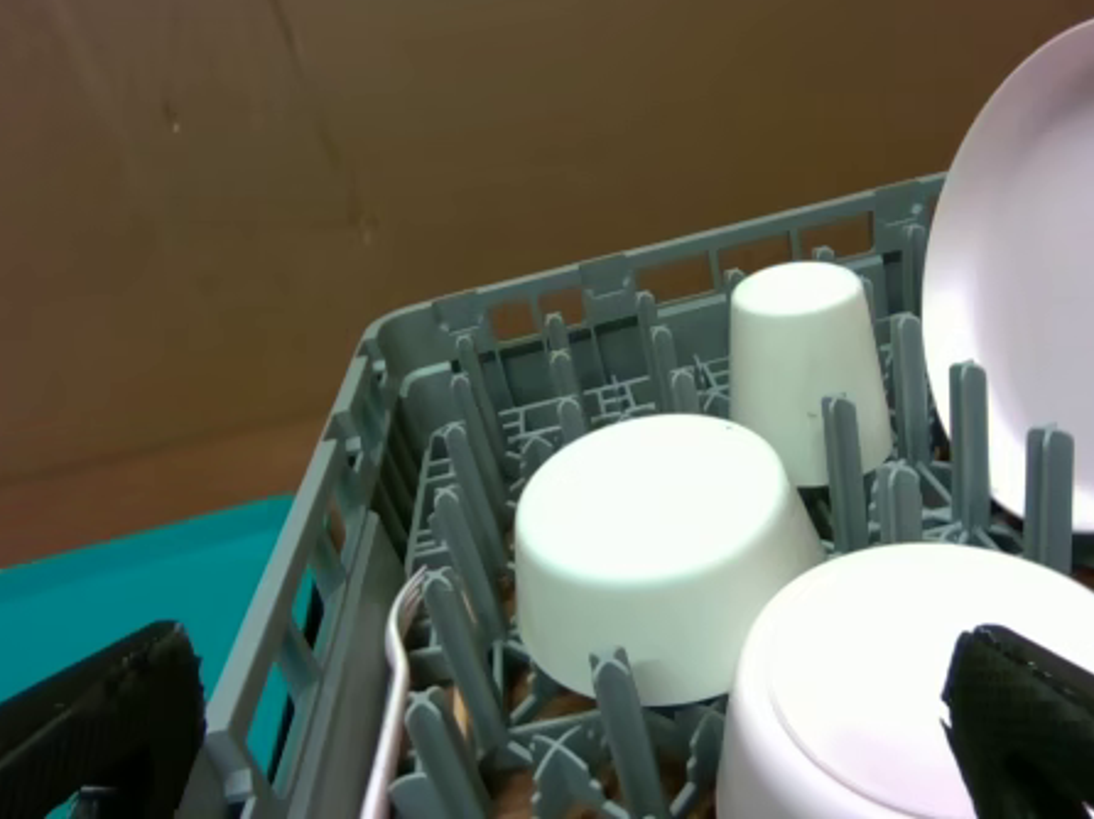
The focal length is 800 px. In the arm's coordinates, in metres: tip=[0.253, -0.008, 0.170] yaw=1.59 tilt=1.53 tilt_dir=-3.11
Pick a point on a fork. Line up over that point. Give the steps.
Fork: pixel (398, 670)
Spot straight below the gripper: below the image
Gap right in the image ≈ -0.107 m
Gap up in the image ≈ 0.157 m
Image right, in the arm's axes = (cos(yaw), sin(yaw)) = (cos(1.59), sin(1.59)) = (-0.019, 1.000)
Image up, in the arm's axes = (-sin(yaw), cos(yaw)) = (-1.000, -0.019)
Move = gap right × image right + gap up × image up = -0.107 × (-0.019, 1.000) + 0.157 × (-1.000, -0.019) = (-0.155, -0.110) m
New position = tip + move = (0.253, -0.008) + (-0.155, -0.110) = (0.098, -0.118) m
Length of the move = √((-0.155)² + (-0.110)²) = 0.190 m
Lined up before the move (within 0.02 m)? 0.190 ≥ 0.02, so no
